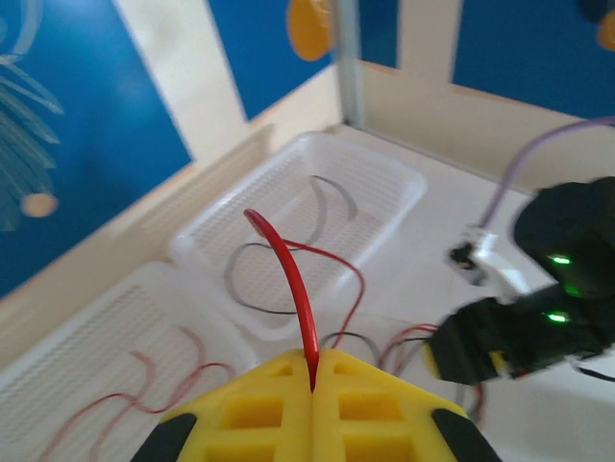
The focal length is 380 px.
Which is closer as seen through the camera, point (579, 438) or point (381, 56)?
point (579, 438)

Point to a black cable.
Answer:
(322, 192)

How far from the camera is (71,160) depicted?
1.698 ft

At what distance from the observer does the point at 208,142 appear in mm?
671

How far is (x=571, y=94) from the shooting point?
0.567 m

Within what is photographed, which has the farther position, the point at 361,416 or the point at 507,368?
the point at 507,368

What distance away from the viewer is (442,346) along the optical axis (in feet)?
1.105

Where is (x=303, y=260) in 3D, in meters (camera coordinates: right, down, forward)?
(-0.008, 0.050, 0.640)

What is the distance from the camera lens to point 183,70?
57.6cm

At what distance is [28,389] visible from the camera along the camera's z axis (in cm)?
50.0

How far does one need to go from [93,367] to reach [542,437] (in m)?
0.598

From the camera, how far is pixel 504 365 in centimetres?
30.2

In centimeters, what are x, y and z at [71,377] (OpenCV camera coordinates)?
(-33.7, 20.9, 53.3)

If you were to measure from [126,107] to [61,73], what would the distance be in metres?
0.090

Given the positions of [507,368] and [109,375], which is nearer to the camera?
[507,368]

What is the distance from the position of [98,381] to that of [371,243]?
17.60 inches

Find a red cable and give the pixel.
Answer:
(288,269)

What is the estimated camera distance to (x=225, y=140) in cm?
69.6

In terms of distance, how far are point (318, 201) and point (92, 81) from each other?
0.405 m
